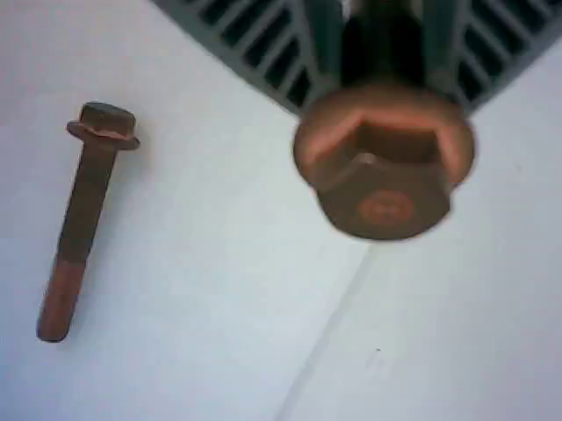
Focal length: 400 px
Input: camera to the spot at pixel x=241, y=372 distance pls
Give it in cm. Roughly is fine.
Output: ~24 centimetres
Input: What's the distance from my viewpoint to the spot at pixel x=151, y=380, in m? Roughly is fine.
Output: ~0.25 metres
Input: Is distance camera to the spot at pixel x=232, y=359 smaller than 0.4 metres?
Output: yes
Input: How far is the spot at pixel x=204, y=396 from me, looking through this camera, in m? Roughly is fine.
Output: ~0.24 metres
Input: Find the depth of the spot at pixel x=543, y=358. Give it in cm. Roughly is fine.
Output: ~23 centimetres
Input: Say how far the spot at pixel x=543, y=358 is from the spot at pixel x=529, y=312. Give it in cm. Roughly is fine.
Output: ~3 centimetres
